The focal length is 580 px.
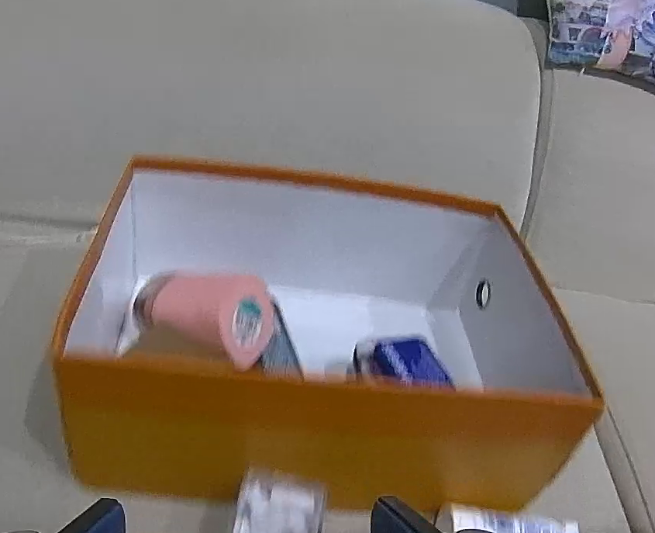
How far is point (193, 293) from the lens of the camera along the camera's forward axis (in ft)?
1.227

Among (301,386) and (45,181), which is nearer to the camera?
(301,386)

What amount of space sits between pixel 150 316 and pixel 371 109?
33.6 cm

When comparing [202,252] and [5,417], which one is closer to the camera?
[5,417]

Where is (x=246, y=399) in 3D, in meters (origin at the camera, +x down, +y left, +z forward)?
(0.063, 0.038, 0.268)

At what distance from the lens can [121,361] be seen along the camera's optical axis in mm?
253

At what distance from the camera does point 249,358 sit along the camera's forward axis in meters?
0.370

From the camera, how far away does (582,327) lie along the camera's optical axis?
0.583m

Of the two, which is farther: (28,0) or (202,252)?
(28,0)

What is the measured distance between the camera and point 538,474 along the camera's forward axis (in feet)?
1.050

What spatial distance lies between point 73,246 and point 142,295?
185mm

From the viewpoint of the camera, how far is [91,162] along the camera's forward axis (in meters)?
0.562

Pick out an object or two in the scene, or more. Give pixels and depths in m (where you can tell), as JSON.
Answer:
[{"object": "orange box", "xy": [323, 433], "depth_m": 0.286}, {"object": "blue tin", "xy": [405, 361], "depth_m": 0.362}, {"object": "pink cylinder", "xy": [208, 315], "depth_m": 0.362}, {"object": "clear packet", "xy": [277, 526]}]

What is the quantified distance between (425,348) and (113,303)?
0.211 metres

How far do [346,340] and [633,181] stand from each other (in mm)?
451

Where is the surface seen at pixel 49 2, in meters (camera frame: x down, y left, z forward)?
(-0.303, 0.286, 0.536)

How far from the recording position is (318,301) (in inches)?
19.11

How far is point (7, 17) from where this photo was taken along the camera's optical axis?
530 mm
